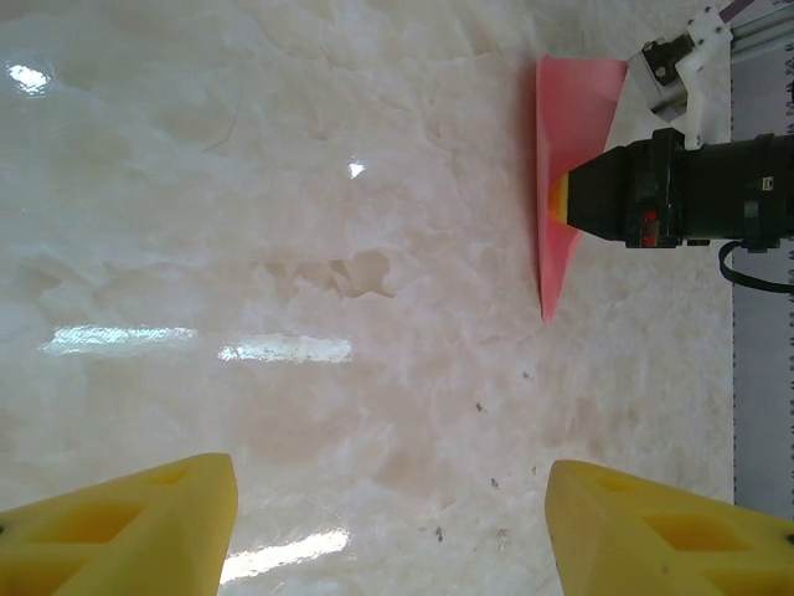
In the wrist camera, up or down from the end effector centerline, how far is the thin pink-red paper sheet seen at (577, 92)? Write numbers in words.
five centimetres up

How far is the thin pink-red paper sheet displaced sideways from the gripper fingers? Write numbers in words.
thirteen centimetres to the right

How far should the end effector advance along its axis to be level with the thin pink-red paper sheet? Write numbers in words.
thirty-one centimetres

